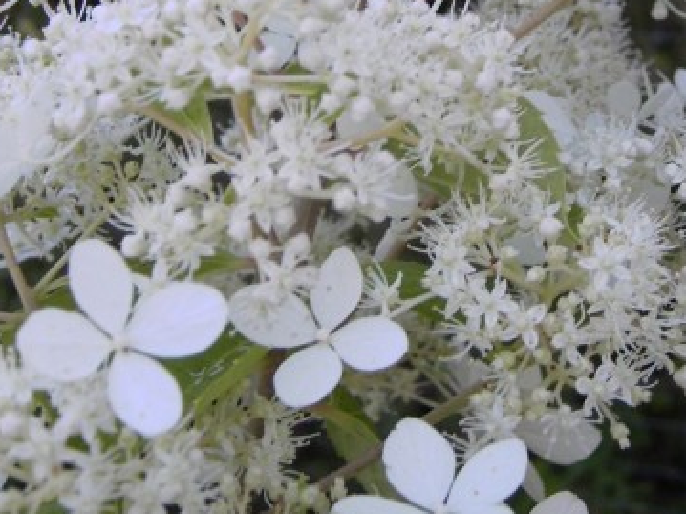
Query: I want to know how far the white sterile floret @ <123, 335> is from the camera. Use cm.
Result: 34.2
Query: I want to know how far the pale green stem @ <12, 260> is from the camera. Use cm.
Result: 40.6
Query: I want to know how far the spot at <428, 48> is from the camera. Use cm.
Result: 37.1
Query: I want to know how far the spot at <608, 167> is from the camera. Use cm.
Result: 41.4
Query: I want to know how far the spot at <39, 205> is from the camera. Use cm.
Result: 40.9
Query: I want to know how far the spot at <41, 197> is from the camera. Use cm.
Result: 41.0
